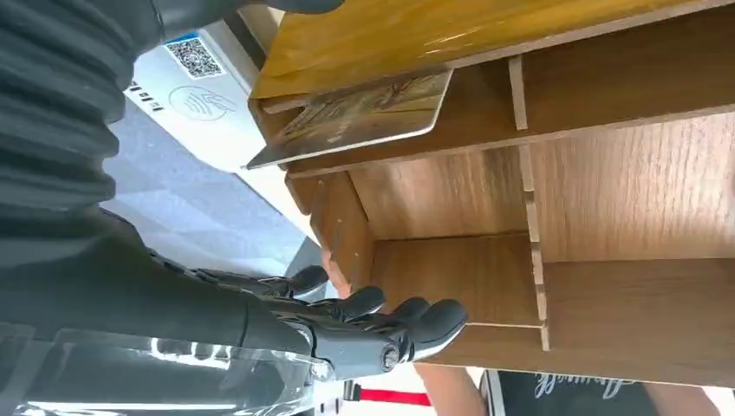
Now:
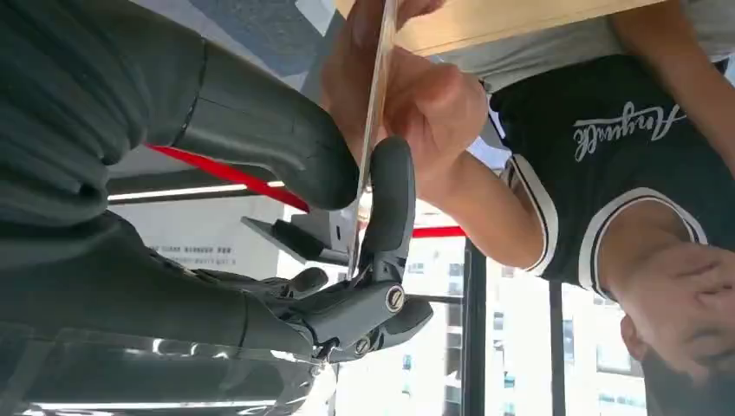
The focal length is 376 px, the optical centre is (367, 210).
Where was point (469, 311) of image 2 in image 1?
out of view
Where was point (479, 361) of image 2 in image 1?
out of view
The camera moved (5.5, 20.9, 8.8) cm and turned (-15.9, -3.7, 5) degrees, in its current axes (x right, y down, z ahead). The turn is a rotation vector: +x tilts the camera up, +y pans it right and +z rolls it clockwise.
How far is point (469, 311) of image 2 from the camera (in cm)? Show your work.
In image 1: out of view, so can't triangulate
Depth ≈ 297.8 cm
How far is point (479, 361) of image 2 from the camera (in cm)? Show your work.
In image 1: out of view, so can't triangulate
Depth ≈ 283.7 cm
